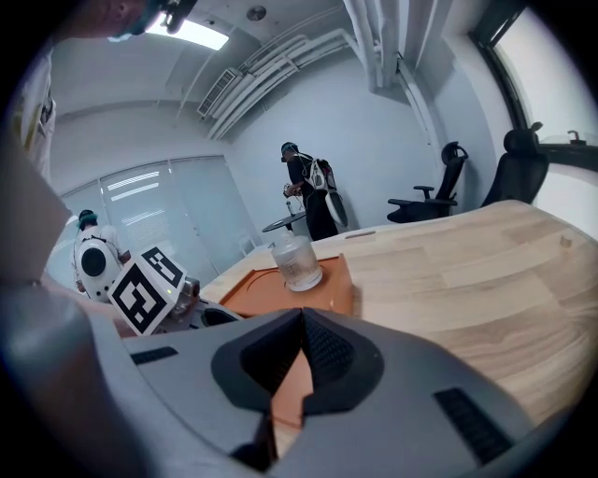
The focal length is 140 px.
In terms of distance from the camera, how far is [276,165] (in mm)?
2174

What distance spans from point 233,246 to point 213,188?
1.105 meters

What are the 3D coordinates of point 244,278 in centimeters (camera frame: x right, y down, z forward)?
(-14.1, 9.8, 32.9)

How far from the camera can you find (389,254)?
0.331m

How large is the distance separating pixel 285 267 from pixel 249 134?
2.916 meters

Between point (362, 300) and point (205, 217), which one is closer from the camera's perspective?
point (362, 300)

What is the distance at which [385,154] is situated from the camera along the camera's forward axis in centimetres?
146.8

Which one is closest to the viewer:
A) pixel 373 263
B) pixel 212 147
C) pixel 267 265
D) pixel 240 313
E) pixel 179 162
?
pixel 240 313

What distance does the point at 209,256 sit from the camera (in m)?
2.010

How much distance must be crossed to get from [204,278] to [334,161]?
257.7 centimetres

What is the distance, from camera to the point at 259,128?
80.44 inches

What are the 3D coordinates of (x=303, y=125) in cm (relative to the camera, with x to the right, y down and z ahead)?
(2.6, -167.3, 175.5)

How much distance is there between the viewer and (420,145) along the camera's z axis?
1.215 meters

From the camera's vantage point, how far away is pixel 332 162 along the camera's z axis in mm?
1812

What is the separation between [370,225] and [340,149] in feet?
3.724

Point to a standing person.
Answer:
(314,192)

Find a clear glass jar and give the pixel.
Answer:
(298, 261)

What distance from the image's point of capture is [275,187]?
2320 mm
